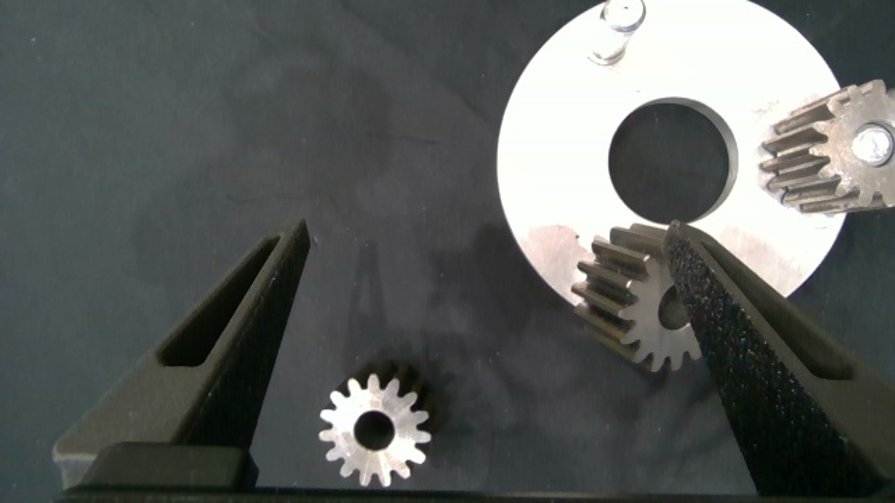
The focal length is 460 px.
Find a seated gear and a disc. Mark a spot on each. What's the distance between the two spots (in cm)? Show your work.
Seated gear: at (832, 147), depth ≈ 14.8 cm
Disc: at (561, 140), depth ≈ 18.0 cm
Offset across the image ≈ 8.2 cm
Depth offset = 18.0 - 14.8 = 3.2 cm
Distance = √(offset across the image² + depth offset²) = √(8.2² + 3.2²) = 8.8 cm
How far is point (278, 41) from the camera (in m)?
0.19
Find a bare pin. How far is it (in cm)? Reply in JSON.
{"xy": [614, 28], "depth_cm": 15.9}
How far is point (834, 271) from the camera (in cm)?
18.2
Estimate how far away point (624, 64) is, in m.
0.18
